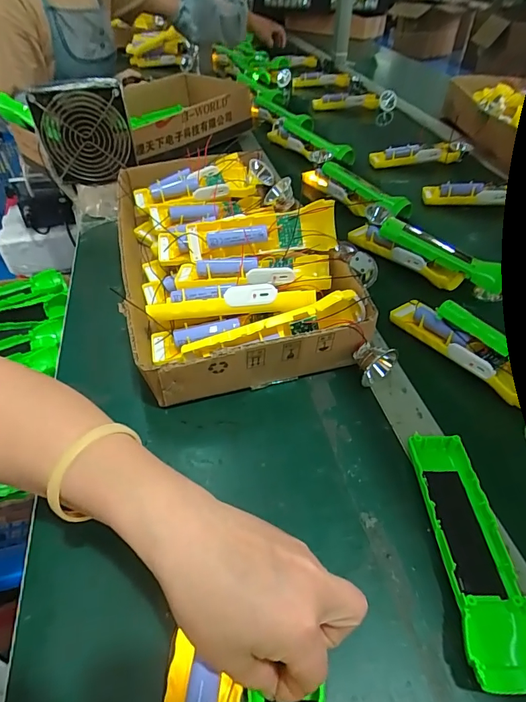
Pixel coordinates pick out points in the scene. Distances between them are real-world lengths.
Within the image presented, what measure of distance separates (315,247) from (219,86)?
24.38 inches

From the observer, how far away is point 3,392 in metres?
0.261

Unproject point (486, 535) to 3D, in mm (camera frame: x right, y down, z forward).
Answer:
(156, 129, 294)

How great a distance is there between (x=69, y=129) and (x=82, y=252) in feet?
0.534

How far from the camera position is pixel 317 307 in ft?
1.225

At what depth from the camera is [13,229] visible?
0.952 metres

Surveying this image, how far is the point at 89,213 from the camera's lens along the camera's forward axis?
63.6 centimetres

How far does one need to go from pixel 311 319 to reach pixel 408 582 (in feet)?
0.697

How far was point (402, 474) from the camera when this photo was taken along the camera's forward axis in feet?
1.124

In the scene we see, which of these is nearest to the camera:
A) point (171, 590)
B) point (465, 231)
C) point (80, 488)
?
point (171, 590)

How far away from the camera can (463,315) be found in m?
0.414

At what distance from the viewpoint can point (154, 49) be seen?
132.8 cm

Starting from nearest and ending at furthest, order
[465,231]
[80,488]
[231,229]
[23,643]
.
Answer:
[80,488]
[23,643]
[231,229]
[465,231]

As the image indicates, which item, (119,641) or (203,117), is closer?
(119,641)

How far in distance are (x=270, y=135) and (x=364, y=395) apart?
0.702 m

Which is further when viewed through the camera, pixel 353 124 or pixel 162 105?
pixel 353 124

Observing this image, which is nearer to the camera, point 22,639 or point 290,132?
point 22,639

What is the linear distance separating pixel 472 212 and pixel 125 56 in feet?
4.215

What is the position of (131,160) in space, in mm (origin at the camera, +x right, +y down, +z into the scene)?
(-193, -279, 616)

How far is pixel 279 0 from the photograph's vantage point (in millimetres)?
1775

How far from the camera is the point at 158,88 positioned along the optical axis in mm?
906

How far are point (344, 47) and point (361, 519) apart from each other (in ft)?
4.989

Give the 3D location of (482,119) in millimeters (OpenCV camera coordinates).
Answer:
(426, -449, 817)
